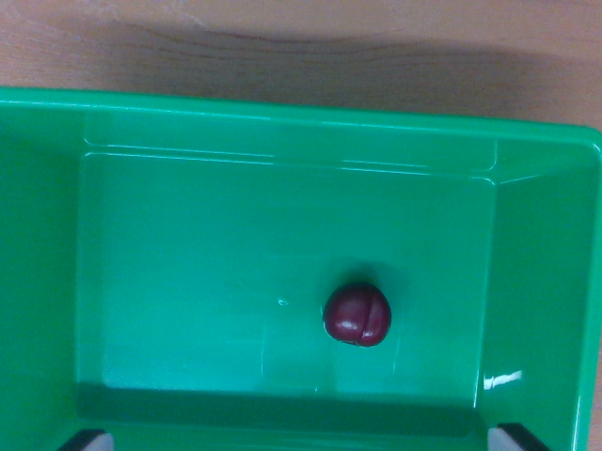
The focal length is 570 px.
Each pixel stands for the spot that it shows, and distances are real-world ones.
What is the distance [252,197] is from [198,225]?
0.05 m

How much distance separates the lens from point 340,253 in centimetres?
48.1

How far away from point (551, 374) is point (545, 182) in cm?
13.4

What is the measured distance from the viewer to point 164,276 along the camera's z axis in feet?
1.57

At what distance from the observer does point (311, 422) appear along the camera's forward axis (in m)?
0.49

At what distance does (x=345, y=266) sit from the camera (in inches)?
19.01

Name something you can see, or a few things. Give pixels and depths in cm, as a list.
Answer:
- green bin (282,127): 35.4 cm
- wooden table (282,47): 46.2 cm
- dark red fruit (357,315): 44.7 cm

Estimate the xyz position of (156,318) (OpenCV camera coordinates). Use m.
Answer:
(-0.124, 0.073, 0.483)

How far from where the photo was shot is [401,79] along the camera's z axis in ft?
1.53

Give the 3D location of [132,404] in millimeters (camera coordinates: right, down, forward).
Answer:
(-146, 146, 489)

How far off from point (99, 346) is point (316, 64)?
11.58 inches

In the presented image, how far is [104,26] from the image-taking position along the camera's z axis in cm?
45.7

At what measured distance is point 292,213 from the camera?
47.7 cm

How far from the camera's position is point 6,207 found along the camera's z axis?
0.38 m

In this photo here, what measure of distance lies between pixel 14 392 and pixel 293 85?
30.5cm
